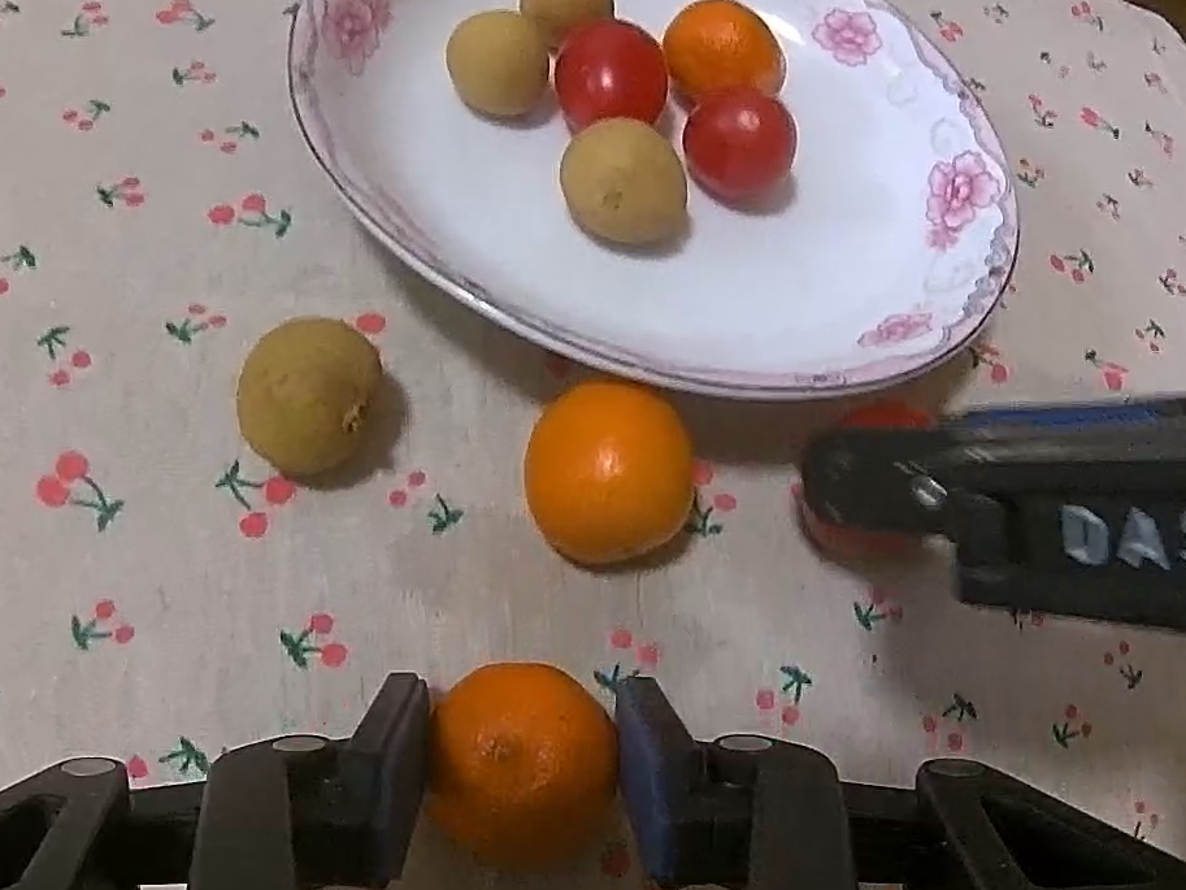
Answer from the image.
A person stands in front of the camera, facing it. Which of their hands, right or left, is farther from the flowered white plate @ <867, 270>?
Right
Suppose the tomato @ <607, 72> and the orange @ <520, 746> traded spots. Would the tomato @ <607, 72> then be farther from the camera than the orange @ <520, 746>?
No
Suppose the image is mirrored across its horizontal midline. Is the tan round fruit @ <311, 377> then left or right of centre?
Left
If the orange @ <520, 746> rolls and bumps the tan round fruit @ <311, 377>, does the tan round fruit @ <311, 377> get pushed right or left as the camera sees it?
Left
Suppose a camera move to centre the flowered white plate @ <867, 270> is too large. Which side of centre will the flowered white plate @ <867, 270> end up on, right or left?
Left
